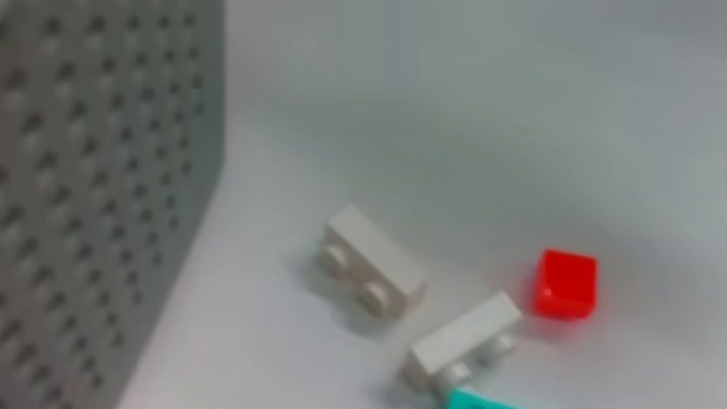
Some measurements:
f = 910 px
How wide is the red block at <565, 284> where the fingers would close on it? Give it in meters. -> Something like 0.017 meters.
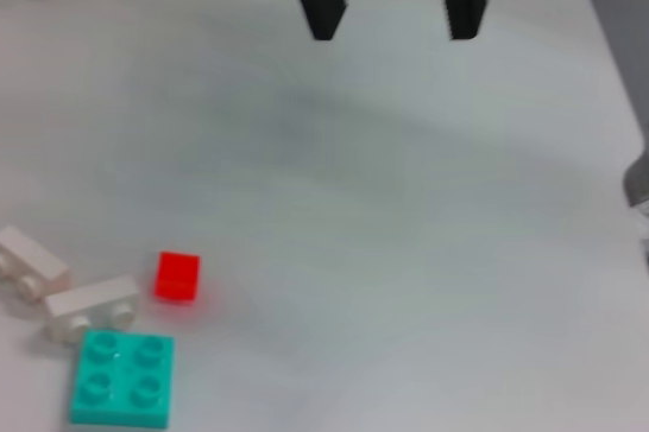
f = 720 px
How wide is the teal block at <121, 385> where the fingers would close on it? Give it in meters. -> Something like 0.031 meters.
